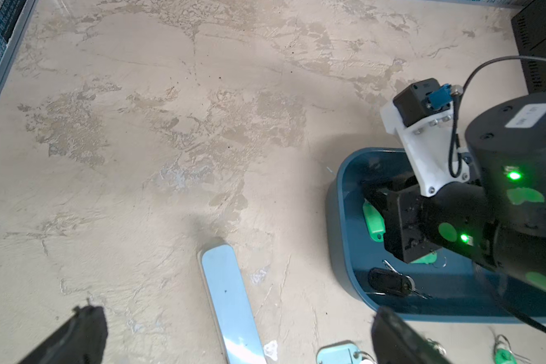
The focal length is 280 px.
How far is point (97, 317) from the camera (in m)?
0.087
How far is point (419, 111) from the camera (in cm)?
23.4
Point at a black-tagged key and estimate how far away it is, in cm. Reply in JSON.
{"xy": [391, 281], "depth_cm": 32.3}
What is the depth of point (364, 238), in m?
0.342
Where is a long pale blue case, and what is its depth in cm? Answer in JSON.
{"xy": [237, 329], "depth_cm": 24.5}
